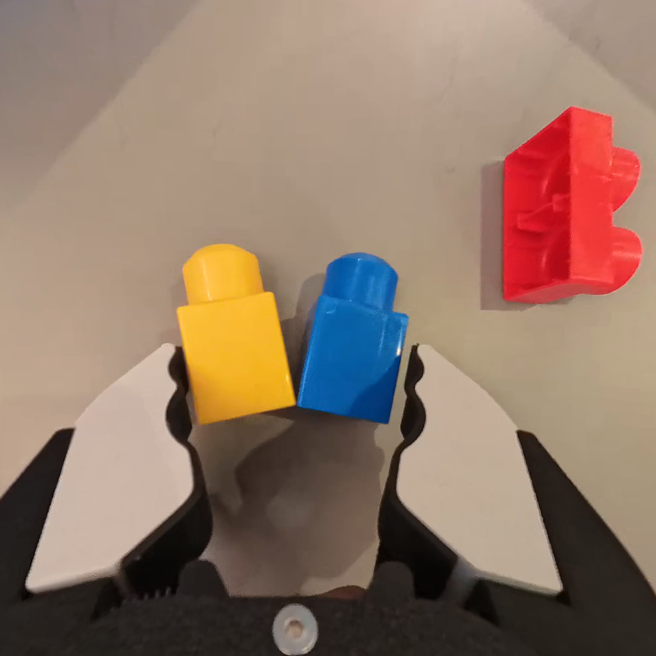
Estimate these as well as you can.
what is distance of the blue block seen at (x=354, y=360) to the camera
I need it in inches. 4.8 inches.
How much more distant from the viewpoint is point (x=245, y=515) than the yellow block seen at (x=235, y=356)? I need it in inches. 0.9 inches.
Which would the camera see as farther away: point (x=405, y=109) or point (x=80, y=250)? Point (x=405, y=109).
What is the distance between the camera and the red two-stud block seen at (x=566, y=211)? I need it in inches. 5.8 inches.
